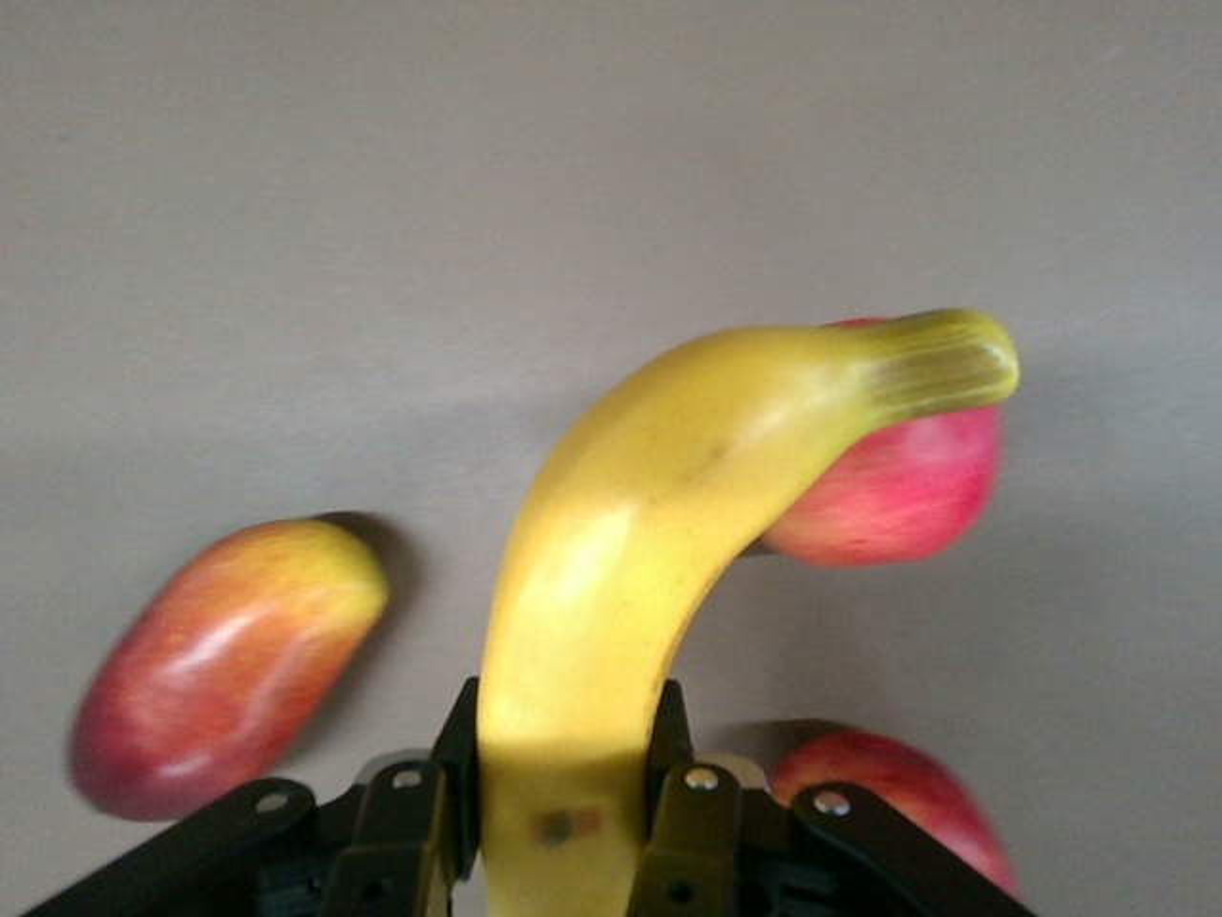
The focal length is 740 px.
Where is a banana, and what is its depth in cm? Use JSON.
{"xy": [701, 447], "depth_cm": 12.3}
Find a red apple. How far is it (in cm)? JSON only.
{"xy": [909, 488], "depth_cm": 19.5}
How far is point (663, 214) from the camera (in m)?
0.260
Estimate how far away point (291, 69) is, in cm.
26.7
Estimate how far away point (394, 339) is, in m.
0.268
